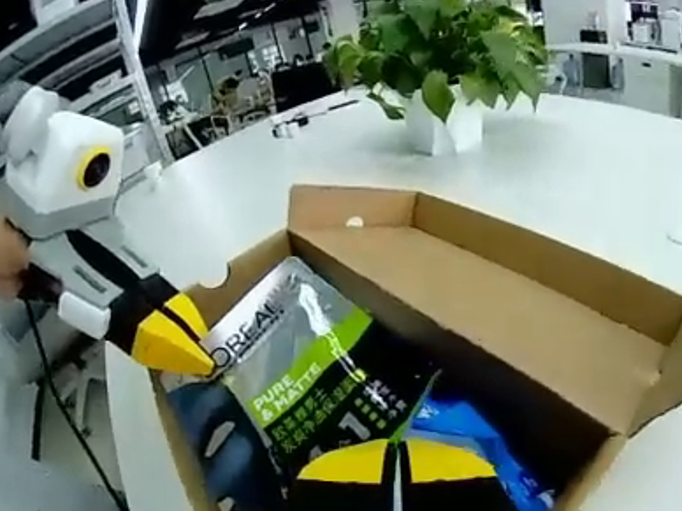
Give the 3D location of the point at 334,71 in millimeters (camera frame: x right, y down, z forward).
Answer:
(-20, -324, 596)

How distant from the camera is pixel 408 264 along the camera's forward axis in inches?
10.92

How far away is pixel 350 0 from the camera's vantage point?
561.2 centimetres

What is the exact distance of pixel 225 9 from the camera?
17.381ft

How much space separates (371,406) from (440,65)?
19.89 inches

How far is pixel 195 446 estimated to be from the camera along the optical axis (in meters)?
0.176

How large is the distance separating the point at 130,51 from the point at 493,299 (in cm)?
230.7

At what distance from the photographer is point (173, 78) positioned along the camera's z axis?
5.602 meters

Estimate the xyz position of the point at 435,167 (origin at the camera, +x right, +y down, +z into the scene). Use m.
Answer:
(0.152, -0.147, 0.587)

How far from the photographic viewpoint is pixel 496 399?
0.528 ft

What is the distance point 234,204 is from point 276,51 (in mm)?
6481

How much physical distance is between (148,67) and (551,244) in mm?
7151

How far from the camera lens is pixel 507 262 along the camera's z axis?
306mm

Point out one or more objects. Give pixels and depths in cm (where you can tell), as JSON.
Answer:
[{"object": "pouch", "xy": [306, 364], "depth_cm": 18.9}, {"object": "white pot", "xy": [445, 127]}, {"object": "blue pack", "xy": [473, 443]}]

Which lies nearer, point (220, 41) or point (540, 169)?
point (540, 169)

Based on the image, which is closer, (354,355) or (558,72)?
(354,355)

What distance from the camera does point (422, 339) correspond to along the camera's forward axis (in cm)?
20.2

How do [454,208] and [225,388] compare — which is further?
[454,208]
